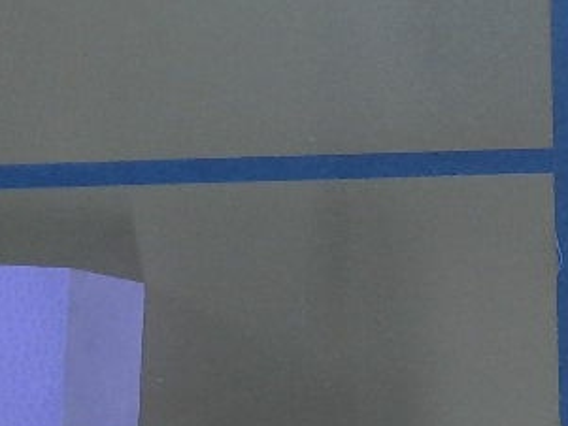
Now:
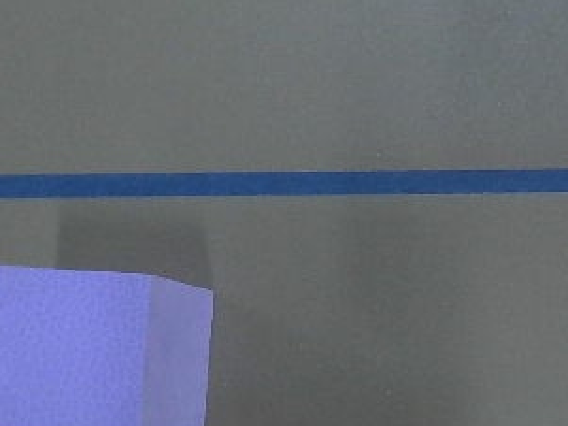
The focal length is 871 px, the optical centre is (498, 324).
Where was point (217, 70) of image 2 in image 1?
[142, 53]
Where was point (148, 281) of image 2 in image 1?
[66, 275]
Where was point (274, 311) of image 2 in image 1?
[208, 303]
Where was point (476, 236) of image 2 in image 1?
[415, 221]
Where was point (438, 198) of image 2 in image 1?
[375, 183]
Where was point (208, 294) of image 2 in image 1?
[137, 287]
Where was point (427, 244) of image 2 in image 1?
[364, 230]
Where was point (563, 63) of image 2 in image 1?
[500, 40]
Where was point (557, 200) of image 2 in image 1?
[497, 182]
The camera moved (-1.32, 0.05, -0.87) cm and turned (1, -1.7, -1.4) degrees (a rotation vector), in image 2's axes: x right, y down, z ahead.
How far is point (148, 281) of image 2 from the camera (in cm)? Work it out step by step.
In image 1: (66, 275)
Lens distortion: small
With the camera's turn undone = (66, 275) rotated by (-1, 1.7, 1.4) degrees = (99, 281)
Shift in x = 99 − 148 = -49 px
Pixels from centre = 99 − 498 = -399 px
Depth = (focal length × move right − pixels from centre × move ahead) / shift = (871 × (-1.32) − (-399) × (-0.87)) / (-49) = (-1149.72 − 347.13) / (-49) = -1496.85 / (-49) = 30.5 cm
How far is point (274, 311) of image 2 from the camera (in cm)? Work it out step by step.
In image 1: (208, 303)
Lens distortion: small
With the camera's turn undone = (208, 303) rotated by (-1, 1.7, 1.4) degrees = (237, 312)
Shift in x = 237 − 274 = -37 px
Pixels from centre = 237 − 498 = -261 px
Depth = (focal length × move right − pixels from centre × move ahead) / shift = (871 × (-1.32) − (-261) × (-0.87)) / (-37) = (-1149.72 − 227.07) / (-37) = -1376.79 / (-37) = 37.2 cm
